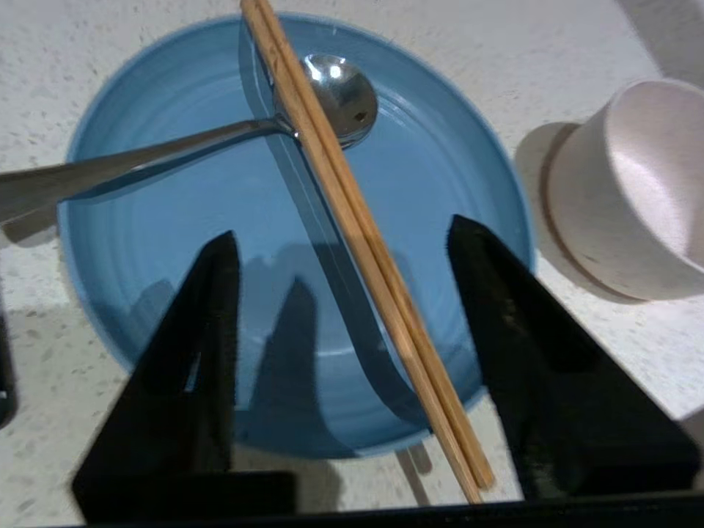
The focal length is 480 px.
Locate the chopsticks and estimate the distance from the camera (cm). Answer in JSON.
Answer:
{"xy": [356, 227], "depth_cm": 19.4}

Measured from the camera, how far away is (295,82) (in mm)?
207

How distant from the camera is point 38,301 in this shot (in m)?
0.183

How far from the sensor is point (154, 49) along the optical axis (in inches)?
8.05

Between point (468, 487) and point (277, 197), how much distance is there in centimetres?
14.4

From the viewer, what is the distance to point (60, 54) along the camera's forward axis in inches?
8.92

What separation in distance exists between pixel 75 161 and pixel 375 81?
5.93 inches

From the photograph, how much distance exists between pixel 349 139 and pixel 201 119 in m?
0.072

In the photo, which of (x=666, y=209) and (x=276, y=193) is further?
(x=666, y=209)

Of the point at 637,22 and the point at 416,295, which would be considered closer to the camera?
the point at 416,295

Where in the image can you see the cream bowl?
[670, 177]

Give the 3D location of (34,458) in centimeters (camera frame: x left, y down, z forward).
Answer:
(11.5, 7.1, 16.2)

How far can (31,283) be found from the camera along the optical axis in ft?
0.606

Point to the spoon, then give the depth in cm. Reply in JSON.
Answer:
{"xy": [141, 158], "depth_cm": 18.9}

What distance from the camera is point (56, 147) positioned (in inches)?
8.16

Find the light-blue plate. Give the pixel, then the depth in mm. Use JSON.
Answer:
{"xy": [171, 219], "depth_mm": 204}

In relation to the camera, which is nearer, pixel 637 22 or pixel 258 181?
pixel 258 181

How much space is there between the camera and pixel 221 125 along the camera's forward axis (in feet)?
0.733

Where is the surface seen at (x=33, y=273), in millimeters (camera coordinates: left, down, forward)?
(132, 4, 187)

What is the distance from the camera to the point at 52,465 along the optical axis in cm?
16.3
